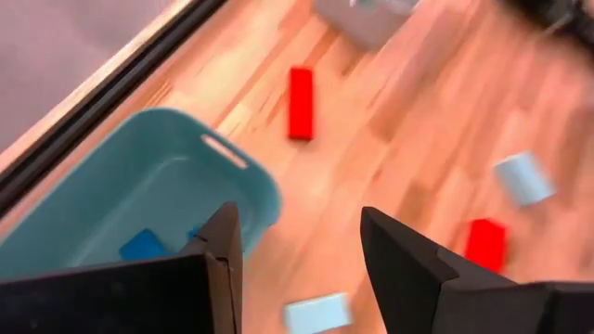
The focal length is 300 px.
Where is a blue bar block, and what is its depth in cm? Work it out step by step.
Position in the image: (529, 186)
Edge pixels: (510, 157), (538, 202)
Size in the image = sqrt((538 - 510)^2 + (202 - 157)^2) = 53 px
Real size ≈ 6.3 cm
Distance from the camera = focal length * real size / size in the image = 300 * 6.3 / 53 = 35.7 cm
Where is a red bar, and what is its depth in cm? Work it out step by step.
Position in the image: (302, 74)
Edge pixels: (290, 103), (313, 103)
Size in the image = 313 - 290 = 23 px
Real size ≈ 2.7 cm
Distance from the camera = focal length * real size / size in the image = 300 * 2.7 / 23 = 35.2 cm
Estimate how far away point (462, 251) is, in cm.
35.9
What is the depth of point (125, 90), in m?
0.322
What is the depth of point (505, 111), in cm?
43.7
